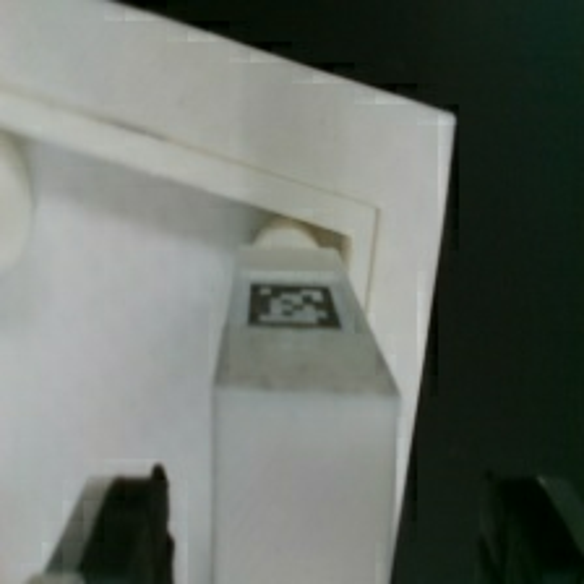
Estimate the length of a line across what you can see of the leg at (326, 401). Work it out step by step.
True size ≈ 2.9 cm
Edges: (217, 401), (394, 401)
Apparent size = 394 - 217 = 177 px
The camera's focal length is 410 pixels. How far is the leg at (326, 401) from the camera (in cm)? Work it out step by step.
Distance from the camera = focal length * true size / apparent size = 410 * 2.9 / 177 = 6.7 cm
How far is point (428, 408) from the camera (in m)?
0.168
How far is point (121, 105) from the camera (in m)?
0.127
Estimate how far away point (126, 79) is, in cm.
12.7
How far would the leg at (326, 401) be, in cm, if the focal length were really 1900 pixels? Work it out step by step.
Distance from the camera = focal length * true size / apparent size = 1900 * 2.9 / 177 = 31.1 cm
